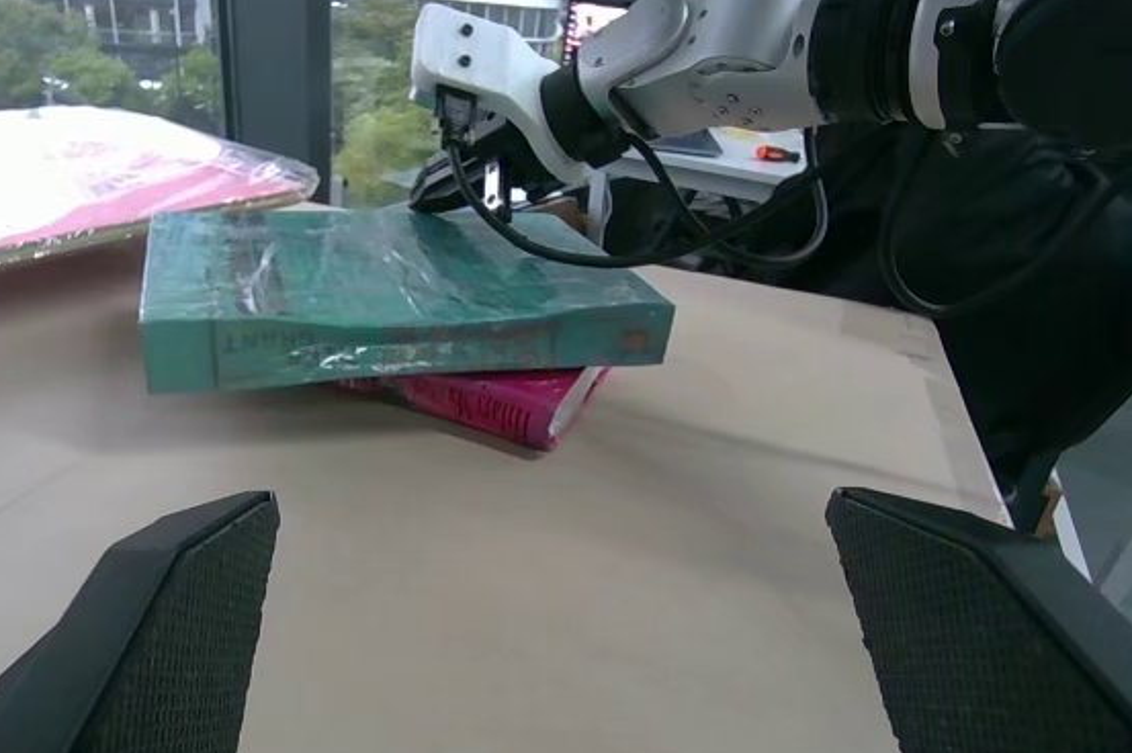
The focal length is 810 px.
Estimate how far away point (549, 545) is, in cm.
30.9
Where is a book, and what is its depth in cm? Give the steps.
Position in the image: (379, 291)
Edge pixels: (141, 305), (643, 279)
Span in the image = √((643 - 141)² + (305 - 279)²) = 503 px
Real span ≈ 23.3 cm
Distance from the camera = focal length × real span / span in the image = 810 × 23.3 / 503 = 37.5 cm
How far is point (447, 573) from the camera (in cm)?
28.8
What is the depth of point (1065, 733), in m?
0.061
